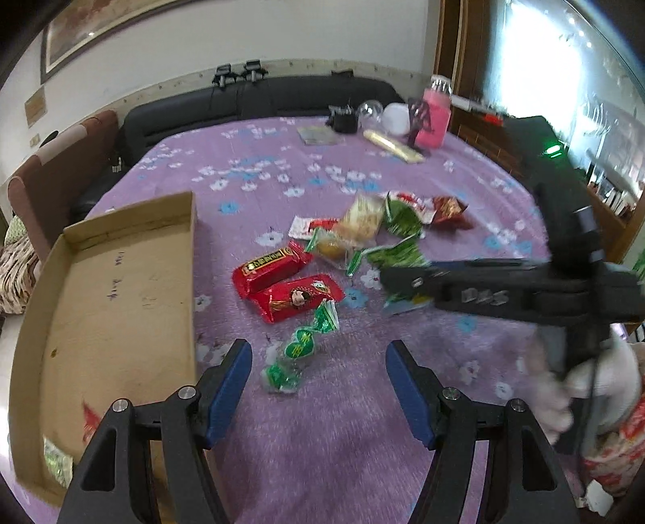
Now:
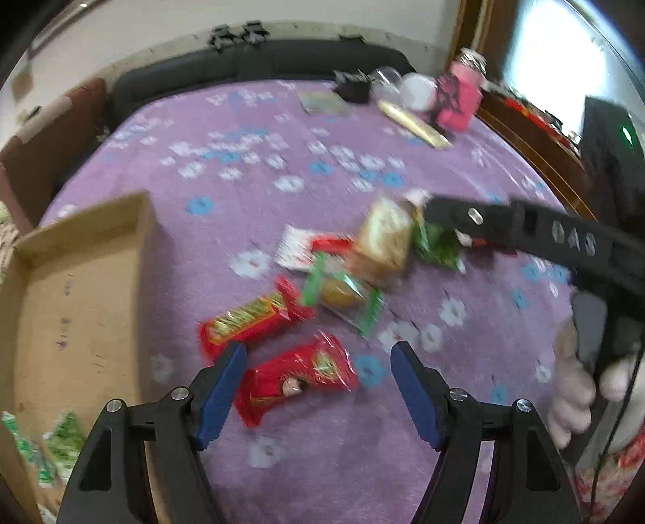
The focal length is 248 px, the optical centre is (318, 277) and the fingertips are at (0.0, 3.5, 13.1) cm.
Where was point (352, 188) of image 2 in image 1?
[340, 193]
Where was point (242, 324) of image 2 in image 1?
[265, 264]
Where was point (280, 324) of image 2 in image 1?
[291, 264]
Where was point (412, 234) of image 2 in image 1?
[383, 215]
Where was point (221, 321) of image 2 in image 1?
[251, 263]
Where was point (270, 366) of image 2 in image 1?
[284, 285]
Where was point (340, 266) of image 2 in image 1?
[331, 234]
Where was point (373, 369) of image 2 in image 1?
[357, 296]
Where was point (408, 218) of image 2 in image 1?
[381, 207]
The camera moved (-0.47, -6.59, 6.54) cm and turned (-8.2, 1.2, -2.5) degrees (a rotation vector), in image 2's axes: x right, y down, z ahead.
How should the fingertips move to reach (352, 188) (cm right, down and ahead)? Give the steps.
Match in image 1: (340, 193)
Lens distortion: small
With the camera's turn undone = (340, 193) rotated by (8.2, -1.2, 2.5) degrees = (341, 152)
Shift in y = 152 − 188 = -36 px
Pixels from centre = 152 − 277 = -125 px
Depth = (focal length × move down − pixels from centre × move ahead) / shift = (248 × (-6.59) − (-125) × 6.54) / (-36) = (-1634.32 − (-817.5)) / (-36) = -816.82 / (-36) = 22.7 cm
Right of the camera ≈ 3.2 cm
Down from the camera ≈ -8.6 cm
Offset = (right, down, depth) − fingertips = (3.2, -8.6, 22.7) − (0.0, 3.5, 13.1) = (3.2, -12.1, 9.6) cm
Between the fingers? no
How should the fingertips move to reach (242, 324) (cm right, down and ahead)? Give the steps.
Match in image 1: (265, 264)
Lens distortion: small
With the camera's turn undone = (265, 264) rotated by (8.2, -1.2, 2.5) degrees = (260, 225)
Shift in y = 225 − 324 = -99 px
Pixels from centre = 225 − 277 = -52 px
Depth = (focal length × move down − pixels from centre × move ahead) / shift = (248 × (-6.59) − (-52) × 6.54) / (-99) = (-1634.32 − (-340.08)) / (-99) = -1294.24 / (-99) = 13.1 cm
Right of the camera ≈ -4.2 cm
Down from the camera ≈ 2.6 cm
Offset = (right, down, depth) − fingertips = (-4.2, 2.6, 13.1) − (0.0, 3.5, 13.1) = (-4.2, -0.9, 0.0) cm
Between the fingers? maybe
